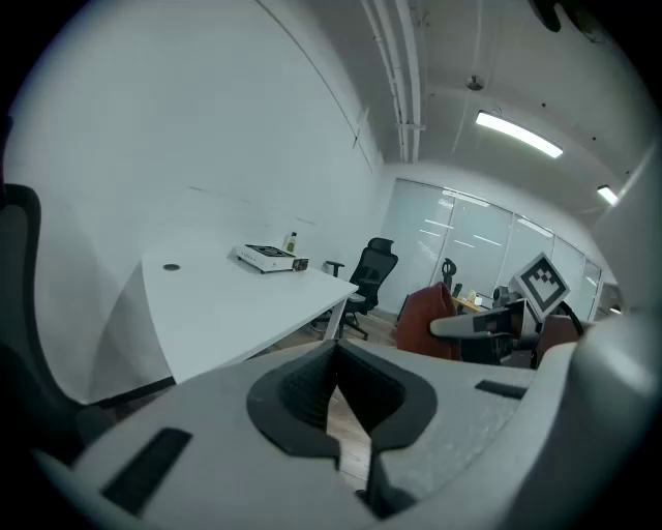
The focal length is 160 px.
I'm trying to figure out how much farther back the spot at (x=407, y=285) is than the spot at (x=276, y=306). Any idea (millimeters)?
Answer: 2149 millimetres
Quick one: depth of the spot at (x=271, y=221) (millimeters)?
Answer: 945 millimetres
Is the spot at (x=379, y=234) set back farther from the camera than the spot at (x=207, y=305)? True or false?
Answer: true
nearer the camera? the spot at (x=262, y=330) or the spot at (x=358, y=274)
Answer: the spot at (x=262, y=330)
